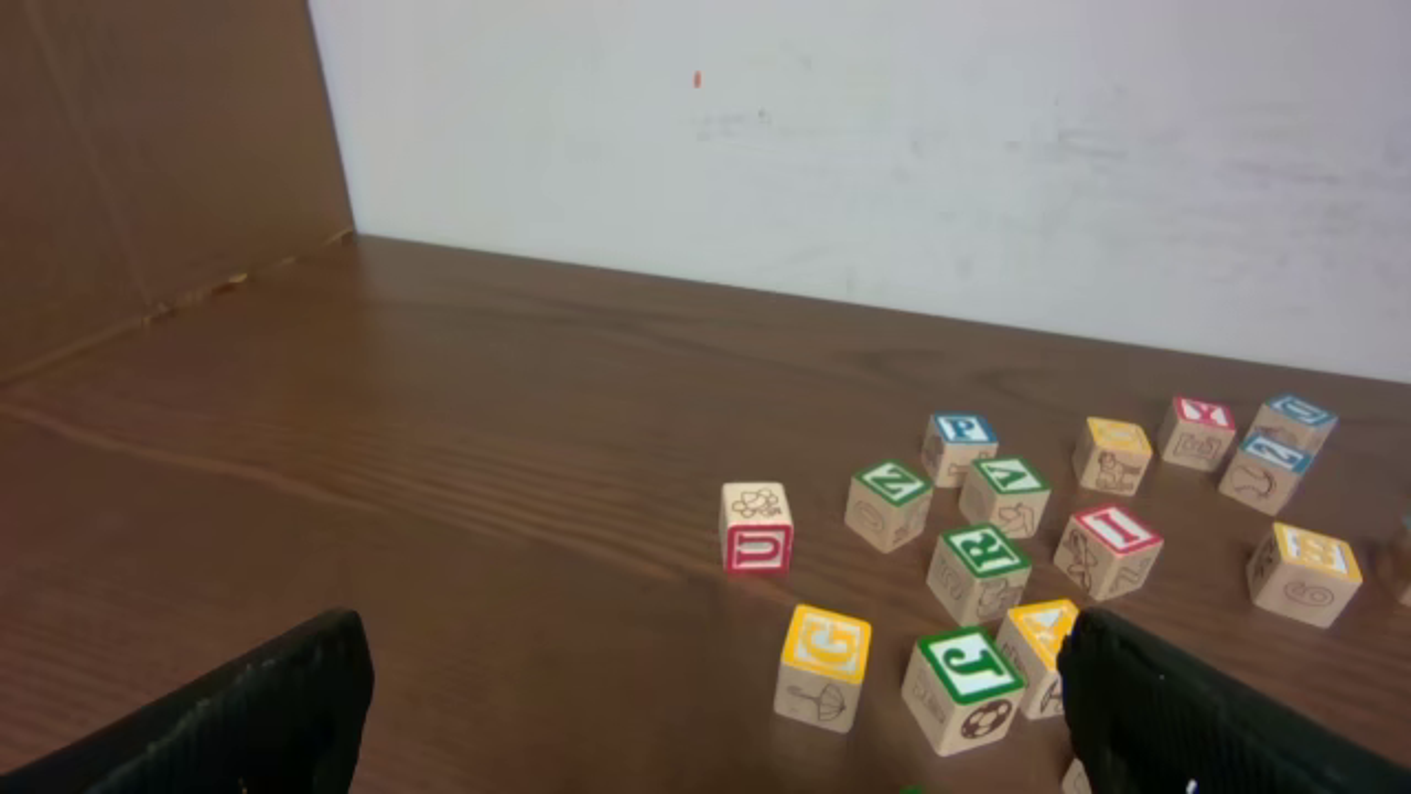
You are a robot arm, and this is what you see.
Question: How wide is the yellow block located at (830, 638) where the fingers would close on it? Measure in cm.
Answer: 3.0 centimeters.

